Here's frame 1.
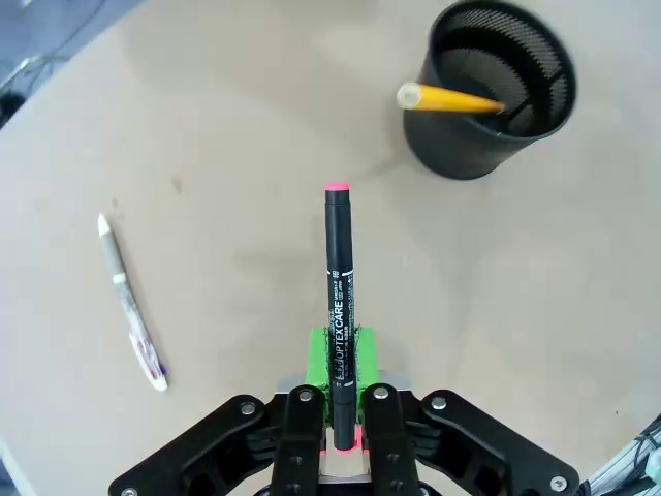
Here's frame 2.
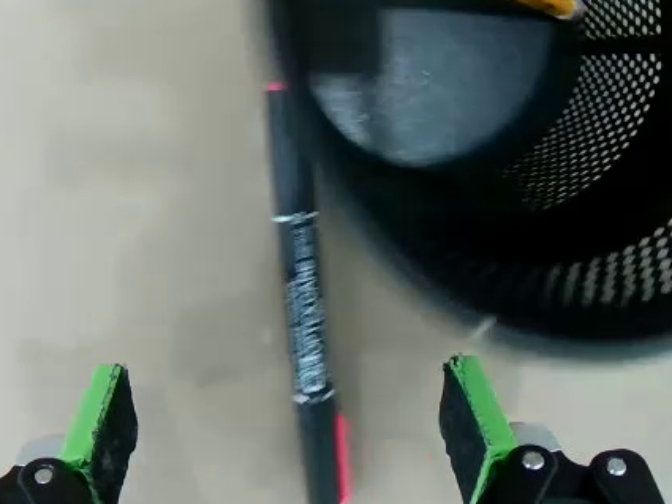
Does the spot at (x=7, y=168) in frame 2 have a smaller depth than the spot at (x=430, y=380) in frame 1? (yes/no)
yes

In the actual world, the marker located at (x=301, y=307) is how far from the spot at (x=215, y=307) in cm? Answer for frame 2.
2.4 cm

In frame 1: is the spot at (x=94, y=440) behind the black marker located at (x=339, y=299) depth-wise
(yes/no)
yes

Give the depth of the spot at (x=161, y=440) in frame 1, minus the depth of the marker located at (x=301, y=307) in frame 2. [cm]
11.0 cm

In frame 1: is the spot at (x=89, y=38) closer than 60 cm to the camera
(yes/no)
no

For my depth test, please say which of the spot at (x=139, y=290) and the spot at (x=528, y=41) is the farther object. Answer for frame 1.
the spot at (x=139, y=290)

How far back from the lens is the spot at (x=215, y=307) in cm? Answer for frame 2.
15.5 cm

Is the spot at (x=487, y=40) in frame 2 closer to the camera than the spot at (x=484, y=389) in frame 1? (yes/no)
yes

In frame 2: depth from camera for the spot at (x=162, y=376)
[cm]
16.0 cm

